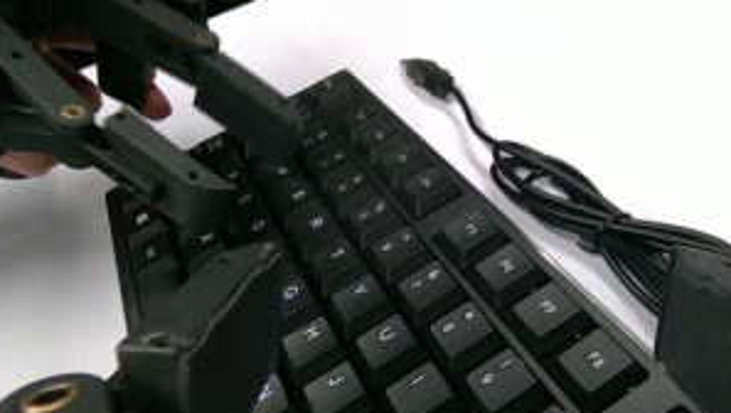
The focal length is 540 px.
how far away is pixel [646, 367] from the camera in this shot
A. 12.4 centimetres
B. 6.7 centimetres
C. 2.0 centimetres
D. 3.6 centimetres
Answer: A
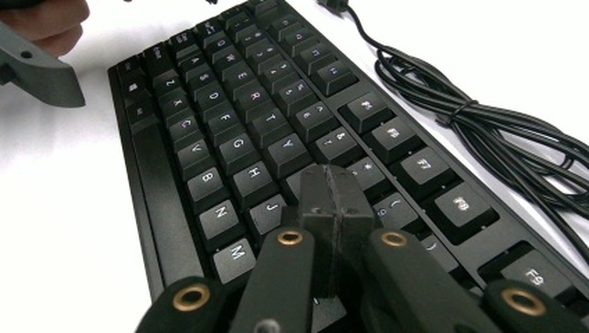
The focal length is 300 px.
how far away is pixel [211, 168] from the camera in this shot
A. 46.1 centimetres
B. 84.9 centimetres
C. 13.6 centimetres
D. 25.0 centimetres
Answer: C
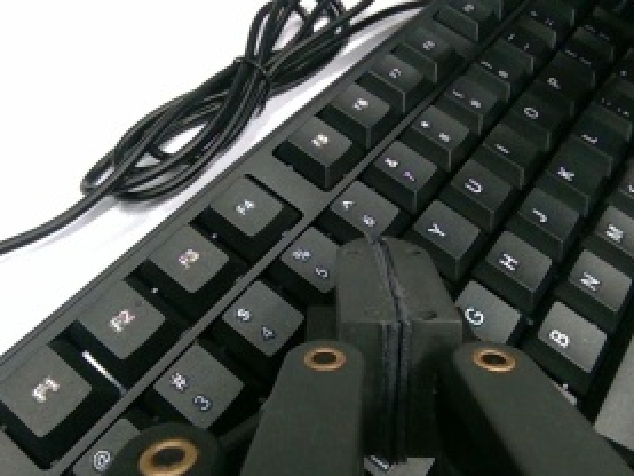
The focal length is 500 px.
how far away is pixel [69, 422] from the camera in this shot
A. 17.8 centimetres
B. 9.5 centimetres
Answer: B
